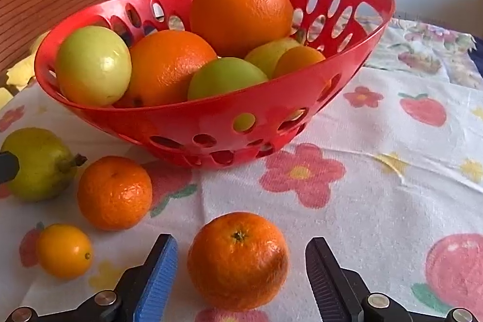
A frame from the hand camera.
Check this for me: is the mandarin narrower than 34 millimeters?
no
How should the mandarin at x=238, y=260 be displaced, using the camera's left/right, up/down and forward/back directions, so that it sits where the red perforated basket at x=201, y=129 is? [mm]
left: 16 millimeters / up: 54 millimeters / forward: 10 millimeters
